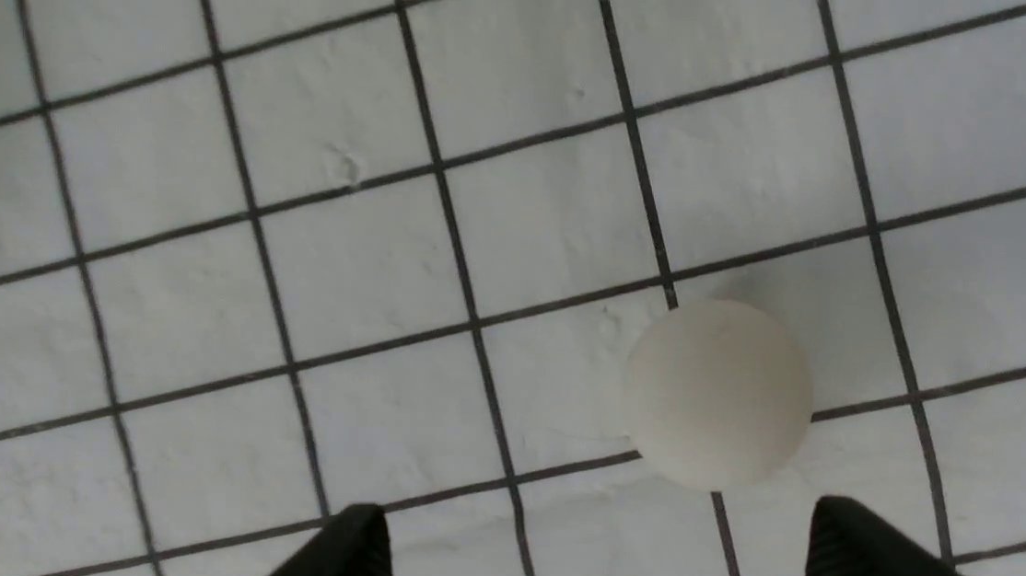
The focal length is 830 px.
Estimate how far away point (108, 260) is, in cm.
23.0
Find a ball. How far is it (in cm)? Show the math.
Location: (716, 374)
Edge pixels: (622, 405), (811, 384)
Apparent size = √((811 - 622)² + (405 - 384)²) = 190 px
Real size ≈ 4.5 cm
Distance = focal length · real size / apparent size = 830 · 4.5 / 190 = 19.7 cm
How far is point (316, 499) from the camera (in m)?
0.223
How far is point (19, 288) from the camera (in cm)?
23.3
